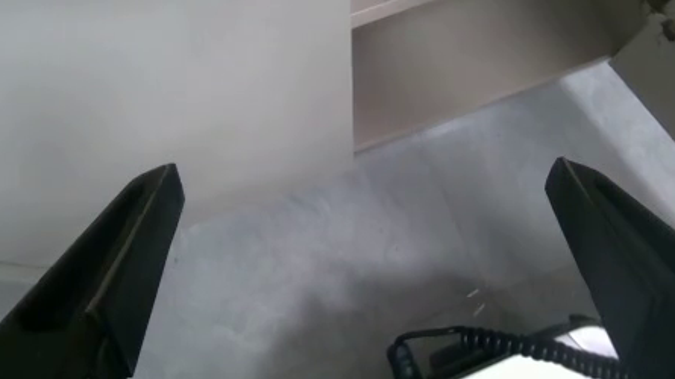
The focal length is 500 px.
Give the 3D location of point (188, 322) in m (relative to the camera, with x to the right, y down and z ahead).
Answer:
(-0.203, 0.182, 0.671)

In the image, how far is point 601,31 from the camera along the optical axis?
2.073 feet

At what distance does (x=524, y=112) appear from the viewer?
73.8 centimetres

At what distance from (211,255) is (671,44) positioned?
614 mm

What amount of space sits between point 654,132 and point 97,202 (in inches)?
29.11

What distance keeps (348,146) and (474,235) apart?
0.865ft

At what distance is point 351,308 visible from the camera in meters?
0.673

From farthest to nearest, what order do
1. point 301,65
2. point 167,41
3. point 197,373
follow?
point 197,373 > point 301,65 > point 167,41

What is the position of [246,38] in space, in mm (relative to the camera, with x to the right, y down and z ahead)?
(-52, -86, 285)

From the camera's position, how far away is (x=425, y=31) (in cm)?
63.4

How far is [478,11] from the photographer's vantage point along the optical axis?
0.639 m

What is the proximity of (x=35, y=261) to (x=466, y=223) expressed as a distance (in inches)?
20.74

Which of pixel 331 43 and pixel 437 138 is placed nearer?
pixel 331 43

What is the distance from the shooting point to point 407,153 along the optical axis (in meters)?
0.725

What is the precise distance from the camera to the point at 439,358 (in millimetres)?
632

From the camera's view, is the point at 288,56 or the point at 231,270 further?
the point at 231,270

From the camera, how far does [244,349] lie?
66.2cm

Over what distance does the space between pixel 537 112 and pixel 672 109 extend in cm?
18.2

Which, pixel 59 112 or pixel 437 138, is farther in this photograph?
pixel 437 138

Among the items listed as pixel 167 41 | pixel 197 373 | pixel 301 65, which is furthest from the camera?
pixel 197 373

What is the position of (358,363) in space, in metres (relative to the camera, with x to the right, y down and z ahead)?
(0.028, 0.231, 0.655)

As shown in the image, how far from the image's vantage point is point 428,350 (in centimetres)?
65.4

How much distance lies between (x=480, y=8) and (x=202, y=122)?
1.443ft
